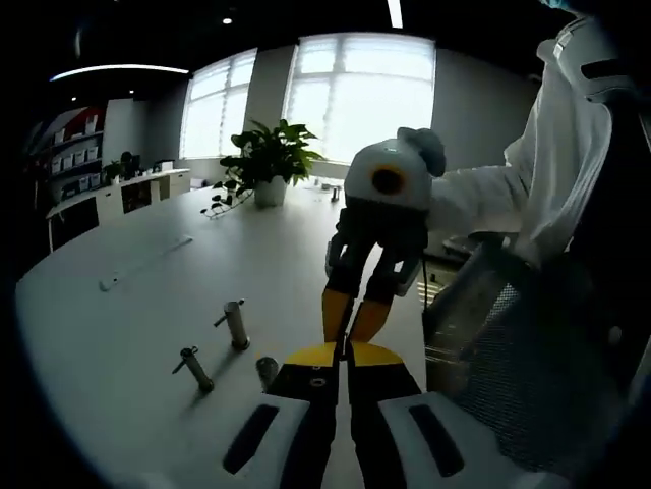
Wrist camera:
Prompt: Depth reading at point x=238, y=327?
Response: roughly 21.8 cm

Prompt: Depth reading at point x=419, y=71?
Response: roughly 170.5 cm

Prompt: Depth reading at point x=246, y=185?
Response: roughly 71.0 cm

Prompt: Depth reading at point x=487, y=187?
Response: roughly 22.9 cm

Prompt: Depth reading at point x=486, y=243?
Response: roughly 26.2 cm

Prompt: Depth reading at point x=468, y=150?
Response: roughly 184.4 cm

